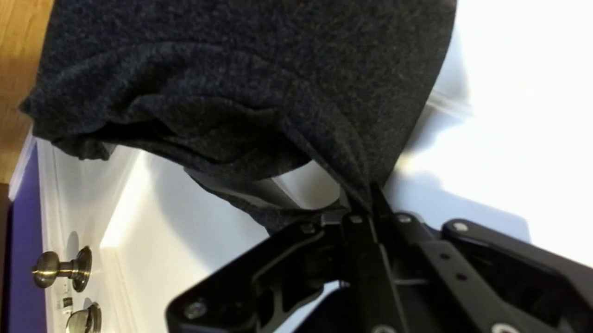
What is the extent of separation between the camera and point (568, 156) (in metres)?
0.17

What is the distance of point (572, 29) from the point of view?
0.577 ft

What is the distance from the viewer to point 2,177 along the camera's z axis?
124.1 cm

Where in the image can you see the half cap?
(278,55)

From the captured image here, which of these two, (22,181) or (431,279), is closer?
(431,279)

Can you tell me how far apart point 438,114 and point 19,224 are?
120.0cm

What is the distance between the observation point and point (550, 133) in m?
0.17

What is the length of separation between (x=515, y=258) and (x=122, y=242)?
53.0cm

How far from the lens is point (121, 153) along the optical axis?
1.769 ft

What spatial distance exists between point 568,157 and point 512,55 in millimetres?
66

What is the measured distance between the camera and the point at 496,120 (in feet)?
0.63

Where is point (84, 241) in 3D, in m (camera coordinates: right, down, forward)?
(-0.362, 0.125, 0.576)

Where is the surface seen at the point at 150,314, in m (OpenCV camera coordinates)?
(-0.176, 0.175, 0.406)

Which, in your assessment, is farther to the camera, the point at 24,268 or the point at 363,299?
the point at 24,268

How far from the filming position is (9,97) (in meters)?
1.14

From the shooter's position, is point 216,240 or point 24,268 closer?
point 216,240

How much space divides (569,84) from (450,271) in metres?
0.14

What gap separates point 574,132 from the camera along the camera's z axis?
16.7 cm
